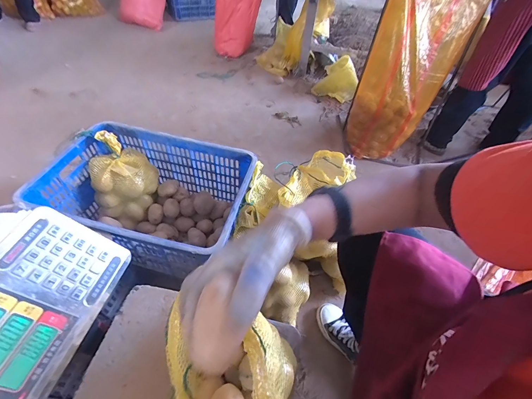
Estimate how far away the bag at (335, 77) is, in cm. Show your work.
Edge pixels: (346, 55), (332, 98)
Physical span ≈ 25.0 cm
Span in the image = √((346 - 332)² + (98 - 55)²) = 45 px
Focal length ≈ 270 px
Depth = focal length · physical span / span in the image = 270 · 25.0 / 45 = 150.0 cm
